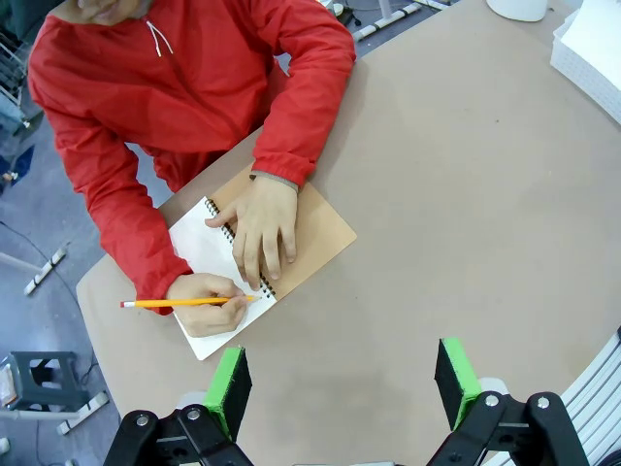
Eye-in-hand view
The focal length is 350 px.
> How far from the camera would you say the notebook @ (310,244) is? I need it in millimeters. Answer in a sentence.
The z-distance from the camera to the notebook @ (310,244) is 473 millimeters.
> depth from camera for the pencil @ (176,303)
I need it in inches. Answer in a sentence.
Seen from the camera, the pencil @ (176,303) lies at a depth of 16.4 inches.
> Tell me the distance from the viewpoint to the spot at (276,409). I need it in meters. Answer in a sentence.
In camera coordinates, the spot at (276,409) has a depth of 0.414 meters.
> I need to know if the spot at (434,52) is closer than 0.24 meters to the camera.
No.
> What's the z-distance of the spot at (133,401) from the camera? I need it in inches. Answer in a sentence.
From the viewpoint of this photo, the spot at (133,401) is 18.4 inches away.
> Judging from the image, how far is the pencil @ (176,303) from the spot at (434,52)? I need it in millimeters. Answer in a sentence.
A straight line from the pencil @ (176,303) to the spot at (434,52) would be 571 millimeters long.
